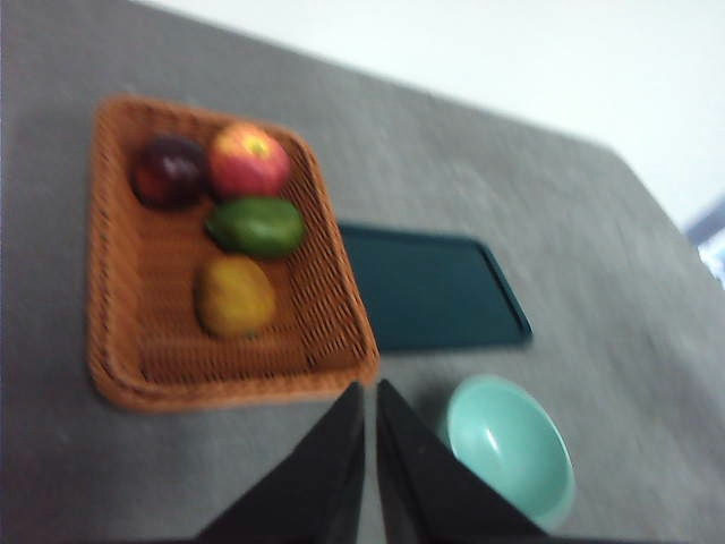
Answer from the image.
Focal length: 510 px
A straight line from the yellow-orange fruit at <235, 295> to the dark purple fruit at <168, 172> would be 5 in long.
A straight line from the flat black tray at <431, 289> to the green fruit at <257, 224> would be 9 in long.
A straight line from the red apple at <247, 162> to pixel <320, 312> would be 6 in long.
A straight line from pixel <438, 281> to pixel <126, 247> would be 13 in long.
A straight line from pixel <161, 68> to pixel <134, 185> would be 9 in long.
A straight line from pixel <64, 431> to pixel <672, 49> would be 45 in long.
